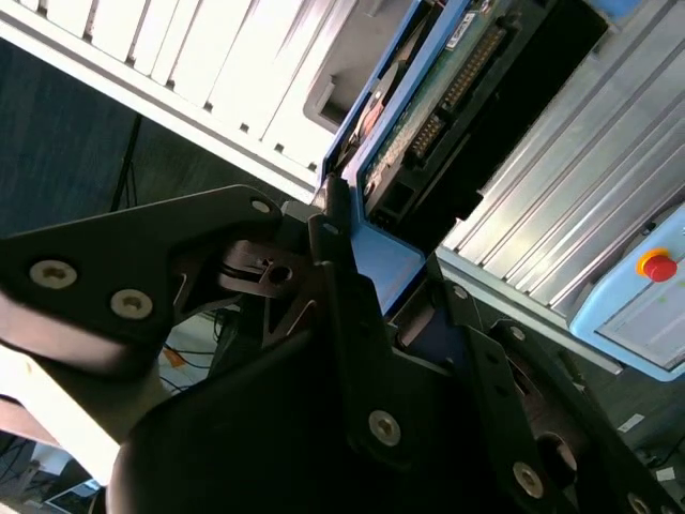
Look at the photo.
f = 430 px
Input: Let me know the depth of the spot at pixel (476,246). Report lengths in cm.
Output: 50.3 centimetres
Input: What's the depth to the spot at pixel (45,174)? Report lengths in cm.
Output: 128.5 centimetres
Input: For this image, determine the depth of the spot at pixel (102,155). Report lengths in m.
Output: 1.253 metres
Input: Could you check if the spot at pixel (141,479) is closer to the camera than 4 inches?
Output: Yes
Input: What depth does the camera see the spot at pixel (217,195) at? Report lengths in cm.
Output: 10.7 centimetres
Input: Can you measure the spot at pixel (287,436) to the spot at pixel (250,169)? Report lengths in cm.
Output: 41.2 centimetres
